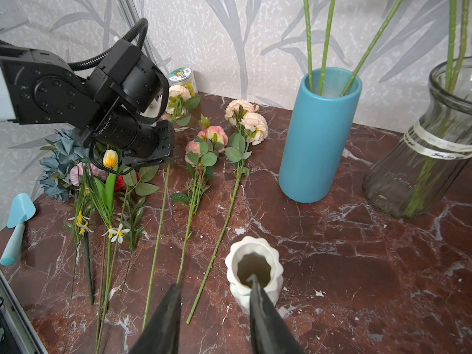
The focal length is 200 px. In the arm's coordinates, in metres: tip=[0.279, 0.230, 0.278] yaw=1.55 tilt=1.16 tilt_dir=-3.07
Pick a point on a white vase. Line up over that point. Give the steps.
White vase: at (251, 258)
Going straight down, the gripper lands at: (250, 334)
Offset right in the image ≈ 0.016 m
Offset up in the image ≈ 0.049 m
Image right, in the arm's axes = (cos(yaw), sin(yaw)) = (cos(1.55), sin(1.55)) = (0.021, 1.000)
Image up, in the arm's axes = (-sin(yaw), cos(yaw)) = (-1.000, 0.021)
Move = offset right × image right + offset up × image up = 0.016 × (0.021, 1.000) + 0.049 × (-1.000, 0.021) = (-0.049, 0.017) m
New position = tip + move = (0.279, 0.230) + (-0.049, 0.017) = (0.230, 0.247) m
Distance to move = √((-0.049)² + 0.017²) = 0.052 m
Lined up before moving (within 0.02 m)? 0.052 ≥ 0.02, so no
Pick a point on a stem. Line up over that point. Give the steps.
Stem: at (388, 19)
Going straight down, the gripper lands at: (250, 334)
Offset right in the image ≈ 0.191 m
Offset up in the image ≈ 0.241 m
Image right, in the arm's axes = (cos(yaw), sin(yaw)) = (cos(1.55), sin(1.55)) = (0.021, 1.000)
Image up, in the arm's axes = (-sin(yaw), cos(yaw)) = (-1.000, 0.021)
Move = offset right × image right + offset up × image up = 0.191 × (0.021, 1.000) + 0.241 × (-1.000, 0.021) = (-0.237, 0.196) m
New position = tip + move = (0.279, 0.230) + (-0.237, 0.196) = (0.042, 0.426) m
Distance to move = √((-0.237)² + 0.196²) = 0.308 m
Lined up before moving (within 0.02 m)? 0.308 ≥ 0.02, so no
